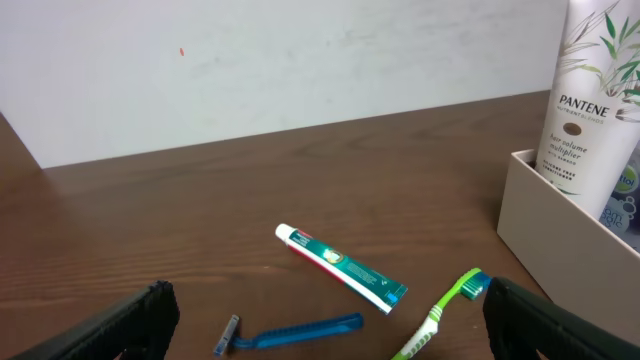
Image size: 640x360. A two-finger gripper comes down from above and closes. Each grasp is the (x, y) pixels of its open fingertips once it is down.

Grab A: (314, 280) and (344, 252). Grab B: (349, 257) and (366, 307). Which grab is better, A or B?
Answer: A

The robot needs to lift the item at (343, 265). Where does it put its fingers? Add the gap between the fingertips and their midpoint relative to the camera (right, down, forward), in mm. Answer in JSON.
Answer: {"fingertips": [[315, 283], [354, 255]], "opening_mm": 49, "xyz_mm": [12, 84, 310]}

